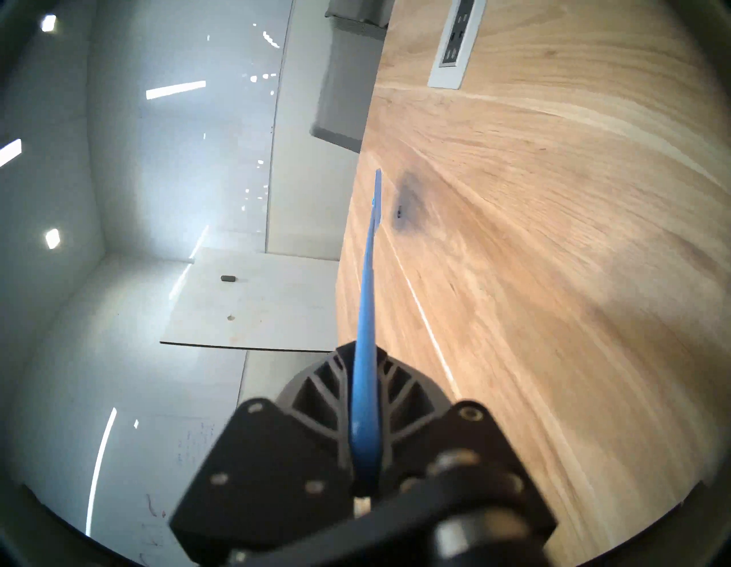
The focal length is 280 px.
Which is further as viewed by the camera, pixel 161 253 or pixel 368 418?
pixel 161 253

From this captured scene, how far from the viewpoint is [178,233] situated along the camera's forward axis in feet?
8.96

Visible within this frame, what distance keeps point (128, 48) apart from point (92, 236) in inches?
72.08

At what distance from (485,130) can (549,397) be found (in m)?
0.26

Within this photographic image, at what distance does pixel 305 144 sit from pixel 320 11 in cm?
109.0

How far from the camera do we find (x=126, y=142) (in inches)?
83.87

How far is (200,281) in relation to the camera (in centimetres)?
232.3

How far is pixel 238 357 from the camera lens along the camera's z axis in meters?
2.16

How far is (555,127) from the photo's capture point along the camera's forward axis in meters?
0.19

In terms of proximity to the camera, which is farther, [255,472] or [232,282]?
[232,282]

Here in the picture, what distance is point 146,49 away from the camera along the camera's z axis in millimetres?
1739

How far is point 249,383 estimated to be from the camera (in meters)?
2.02

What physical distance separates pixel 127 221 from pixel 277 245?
158.7 cm

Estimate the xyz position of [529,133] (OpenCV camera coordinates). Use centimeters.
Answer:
(14.2, -12.2, 21.6)

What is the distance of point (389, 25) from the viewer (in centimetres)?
69.8

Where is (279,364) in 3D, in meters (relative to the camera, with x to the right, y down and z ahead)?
(-0.672, 0.711, 2.216)

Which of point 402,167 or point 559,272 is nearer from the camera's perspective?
point 559,272

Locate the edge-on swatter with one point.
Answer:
(370,300)
